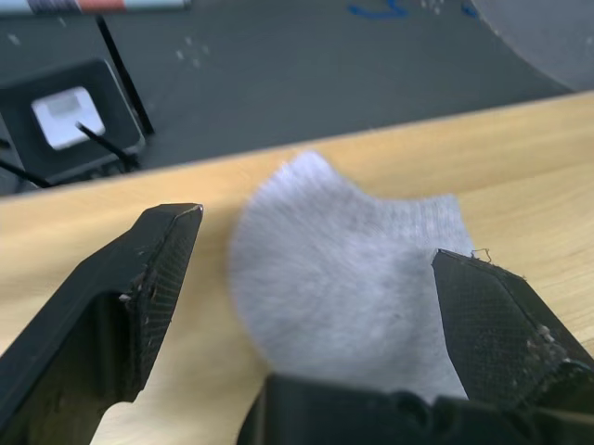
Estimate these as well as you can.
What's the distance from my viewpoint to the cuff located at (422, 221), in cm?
Approximately 12.9 cm
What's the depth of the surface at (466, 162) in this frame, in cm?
Approximately 14.7 cm
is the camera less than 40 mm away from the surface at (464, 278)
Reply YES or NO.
NO
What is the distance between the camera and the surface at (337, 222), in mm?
Approximately 122 mm
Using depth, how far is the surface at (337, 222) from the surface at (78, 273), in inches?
Approximately 3.1 in
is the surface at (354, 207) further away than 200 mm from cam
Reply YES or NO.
NO
